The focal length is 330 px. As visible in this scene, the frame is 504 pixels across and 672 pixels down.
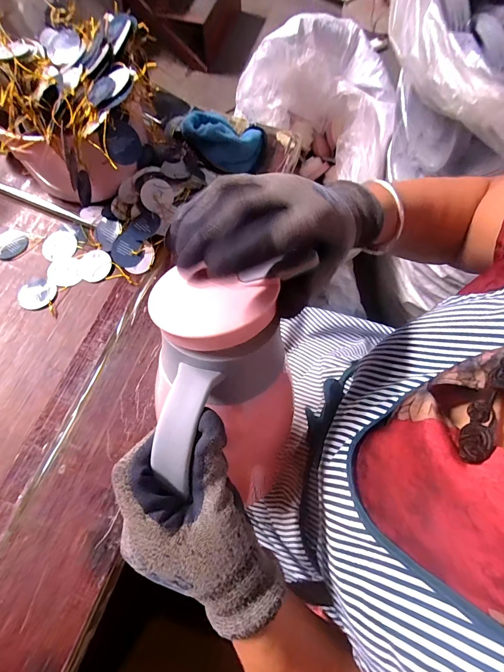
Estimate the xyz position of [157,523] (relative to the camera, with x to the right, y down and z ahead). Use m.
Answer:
(-0.054, 0.106, 0.190)

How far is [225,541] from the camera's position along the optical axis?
0.20 metres

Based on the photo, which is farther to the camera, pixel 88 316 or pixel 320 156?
pixel 320 156

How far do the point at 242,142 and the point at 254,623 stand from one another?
0.61 metres

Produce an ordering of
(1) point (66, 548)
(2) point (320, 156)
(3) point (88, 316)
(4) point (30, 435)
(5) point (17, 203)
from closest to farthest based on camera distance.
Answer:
(1) point (66, 548) < (4) point (30, 435) < (3) point (88, 316) < (5) point (17, 203) < (2) point (320, 156)

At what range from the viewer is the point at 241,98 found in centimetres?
69.6

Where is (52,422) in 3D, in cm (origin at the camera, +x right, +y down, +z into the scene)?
(-25.8, 11.1, 43.3)

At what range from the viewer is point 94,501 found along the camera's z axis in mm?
402

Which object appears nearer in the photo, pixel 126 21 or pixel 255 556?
pixel 255 556

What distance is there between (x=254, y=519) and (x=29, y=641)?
0.27m

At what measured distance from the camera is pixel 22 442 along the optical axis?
42.4 cm

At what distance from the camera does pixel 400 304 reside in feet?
2.85

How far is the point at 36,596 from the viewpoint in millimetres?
369

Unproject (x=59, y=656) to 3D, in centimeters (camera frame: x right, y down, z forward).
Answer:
(-20.2, 33.7, 35.2)

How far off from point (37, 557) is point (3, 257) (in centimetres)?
42.1

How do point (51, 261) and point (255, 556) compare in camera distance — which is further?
point (51, 261)

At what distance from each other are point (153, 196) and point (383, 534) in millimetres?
517

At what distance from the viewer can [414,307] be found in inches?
31.86

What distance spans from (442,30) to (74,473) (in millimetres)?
748

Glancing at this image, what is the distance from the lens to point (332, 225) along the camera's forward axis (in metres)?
0.23

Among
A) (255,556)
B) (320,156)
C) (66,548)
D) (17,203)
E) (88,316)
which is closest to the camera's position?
(255,556)

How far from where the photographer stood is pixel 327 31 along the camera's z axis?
639mm
